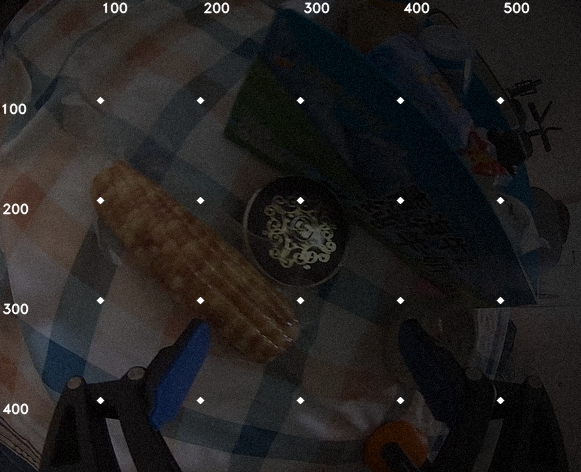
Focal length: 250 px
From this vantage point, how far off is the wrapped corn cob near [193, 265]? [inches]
I'd estimate 4 in.
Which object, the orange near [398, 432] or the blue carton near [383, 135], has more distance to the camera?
It would be the orange.
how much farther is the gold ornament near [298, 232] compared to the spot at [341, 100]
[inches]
The gold ornament near [298, 232] is farther by 2 in.
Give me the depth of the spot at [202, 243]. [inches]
The depth is 5 in.
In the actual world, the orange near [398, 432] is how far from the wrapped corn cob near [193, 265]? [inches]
Estimated: 9 in.
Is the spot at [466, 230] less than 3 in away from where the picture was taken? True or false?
False
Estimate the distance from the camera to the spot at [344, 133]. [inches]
5 in from the camera.
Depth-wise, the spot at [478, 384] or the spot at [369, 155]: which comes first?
The spot at [478, 384] is closest.
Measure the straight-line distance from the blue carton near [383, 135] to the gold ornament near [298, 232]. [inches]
roughly 3 in
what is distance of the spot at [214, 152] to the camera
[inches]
The camera is 6 in from the spot at [214, 152].
